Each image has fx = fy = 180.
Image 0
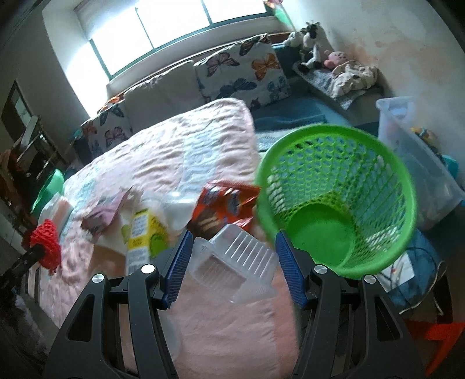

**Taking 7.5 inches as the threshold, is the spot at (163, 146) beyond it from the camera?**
yep

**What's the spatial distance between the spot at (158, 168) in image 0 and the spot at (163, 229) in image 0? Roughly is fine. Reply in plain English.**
The 3D distance between the spot at (158, 168) in image 0 and the spot at (163, 229) in image 0 comes to 8 inches.

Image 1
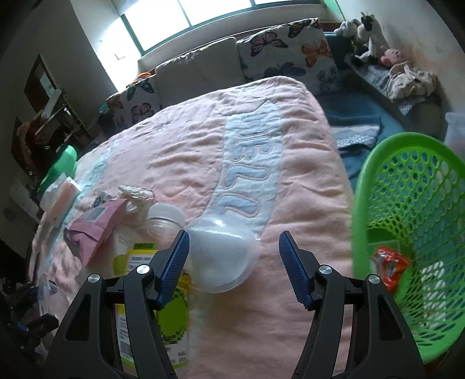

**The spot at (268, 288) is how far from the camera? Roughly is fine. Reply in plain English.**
The estimated depth of the spot at (268, 288) from the camera is 5 inches.

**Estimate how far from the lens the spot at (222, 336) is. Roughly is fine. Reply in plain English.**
The estimated depth of the spot at (222, 336) from the camera is 4 inches.

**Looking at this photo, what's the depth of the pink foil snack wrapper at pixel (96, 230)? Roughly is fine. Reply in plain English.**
The pink foil snack wrapper at pixel (96, 230) appears at a camera distance of 4 inches.

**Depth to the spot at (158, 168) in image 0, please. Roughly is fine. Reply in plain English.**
The camera is separated from the spot at (158, 168) in image 0 by 15 inches.

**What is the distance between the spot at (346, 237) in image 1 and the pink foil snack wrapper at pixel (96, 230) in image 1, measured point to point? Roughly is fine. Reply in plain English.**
In the real scene, the spot at (346, 237) in image 1 and the pink foil snack wrapper at pixel (96, 230) in image 1 are separated by 8 inches, point to point.

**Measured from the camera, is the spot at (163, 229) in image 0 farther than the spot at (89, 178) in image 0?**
nope

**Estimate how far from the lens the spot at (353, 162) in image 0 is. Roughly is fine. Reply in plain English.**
The distance between the lens and the spot at (353, 162) in image 0 is 12 inches.

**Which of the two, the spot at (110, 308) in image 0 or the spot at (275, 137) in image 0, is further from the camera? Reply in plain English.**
Of the spot at (110, 308) in image 0 and the spot at (275, 137) in image 0, the more remote from the camera is the spot at (275, 137) in image 0.

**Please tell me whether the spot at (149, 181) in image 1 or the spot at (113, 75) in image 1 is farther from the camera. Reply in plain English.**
For the spot at (149, 181) in image 1 versus the spot at (113, 75) in image 1, the deeper object is the spot at (113, 75) in image 1.

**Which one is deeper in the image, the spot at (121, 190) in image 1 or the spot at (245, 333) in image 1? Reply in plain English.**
Given the spot at (245, 333) in image 1 and the spot at (121, 190) in image 1, the farther one from the lens is the spot at (121, 190) in image 1.

